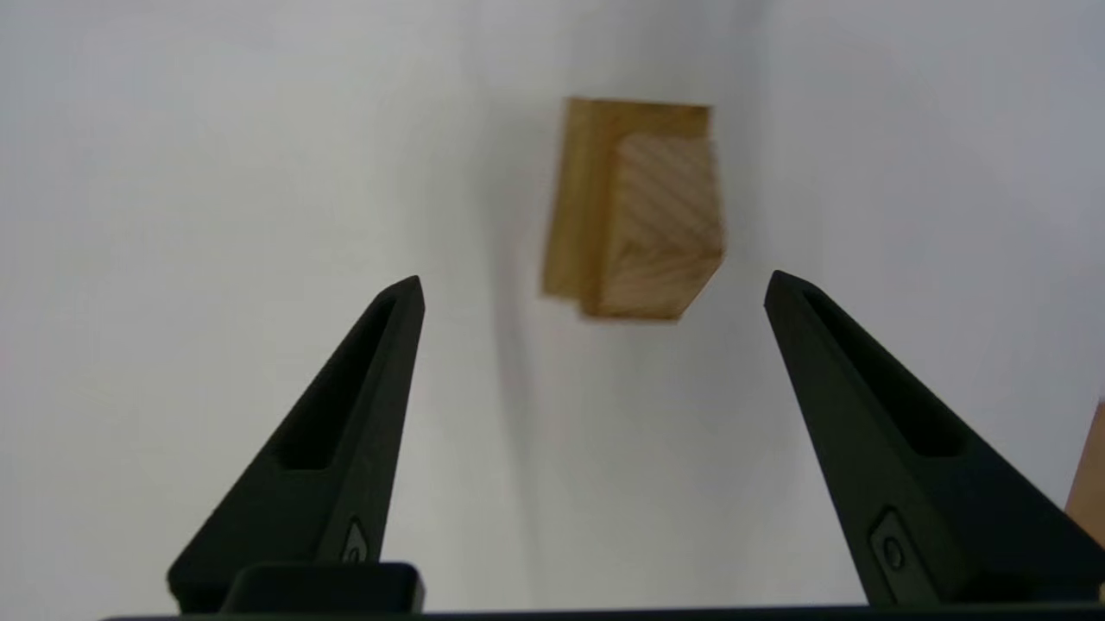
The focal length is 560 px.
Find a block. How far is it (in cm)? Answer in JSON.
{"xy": [634, 251], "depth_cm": 14.7}
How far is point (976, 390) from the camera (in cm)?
21.8
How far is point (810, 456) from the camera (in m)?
0.23
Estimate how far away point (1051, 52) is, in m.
0.17
